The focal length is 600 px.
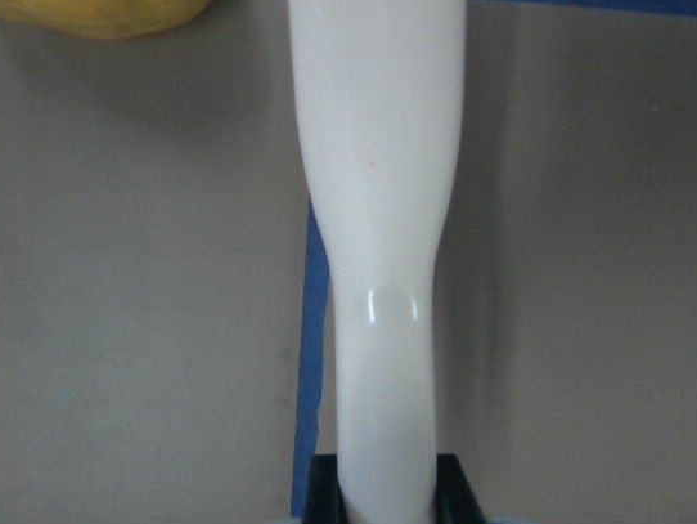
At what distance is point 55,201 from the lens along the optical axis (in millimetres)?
228

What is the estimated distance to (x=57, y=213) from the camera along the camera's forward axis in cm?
22.8

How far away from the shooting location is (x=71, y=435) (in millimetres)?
238

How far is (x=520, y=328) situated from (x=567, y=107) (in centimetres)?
9.0

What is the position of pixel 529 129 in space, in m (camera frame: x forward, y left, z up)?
(0.237, -0.071, 0.052)

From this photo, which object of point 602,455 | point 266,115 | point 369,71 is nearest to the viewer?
point 369,71

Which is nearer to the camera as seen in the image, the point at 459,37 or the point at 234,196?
the point at 459,37

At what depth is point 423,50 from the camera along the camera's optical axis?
125mm

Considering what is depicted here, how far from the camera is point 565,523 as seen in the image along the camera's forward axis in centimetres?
25.7

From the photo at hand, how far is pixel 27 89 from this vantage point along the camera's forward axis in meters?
0.22

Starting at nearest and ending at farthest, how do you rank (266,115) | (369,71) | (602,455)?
(369,71) → (266,115) → (602,455)

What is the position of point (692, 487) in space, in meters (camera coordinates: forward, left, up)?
(0.259, -0.150, -0.098)

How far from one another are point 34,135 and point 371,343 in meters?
0.17

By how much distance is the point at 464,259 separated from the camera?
24.1 cm

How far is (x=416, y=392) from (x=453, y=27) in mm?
78

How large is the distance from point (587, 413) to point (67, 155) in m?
0.23

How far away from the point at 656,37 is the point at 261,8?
0.15 meters

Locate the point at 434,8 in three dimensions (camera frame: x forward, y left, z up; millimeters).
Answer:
(125, -18, 52)

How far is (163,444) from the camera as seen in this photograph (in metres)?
0.24

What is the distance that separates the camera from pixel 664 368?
25.2cm

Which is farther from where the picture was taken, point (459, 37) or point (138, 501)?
point (138, 501)

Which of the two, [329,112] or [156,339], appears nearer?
[329,112]

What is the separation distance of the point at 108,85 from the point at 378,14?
142mm
